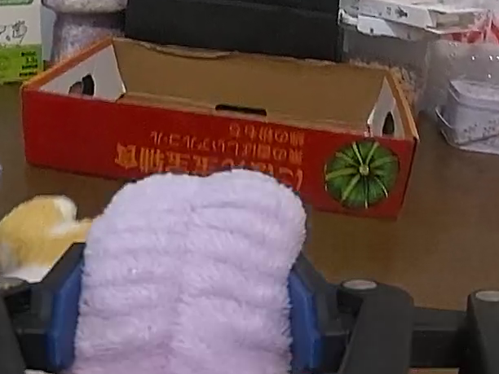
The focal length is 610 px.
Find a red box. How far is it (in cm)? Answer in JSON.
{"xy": [125, 108], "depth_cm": 48.5}
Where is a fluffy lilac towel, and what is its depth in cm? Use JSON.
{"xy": [184, 325], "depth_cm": 10.7}
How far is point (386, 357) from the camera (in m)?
0.07
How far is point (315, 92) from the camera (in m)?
0.68
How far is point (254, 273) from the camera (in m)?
0.12
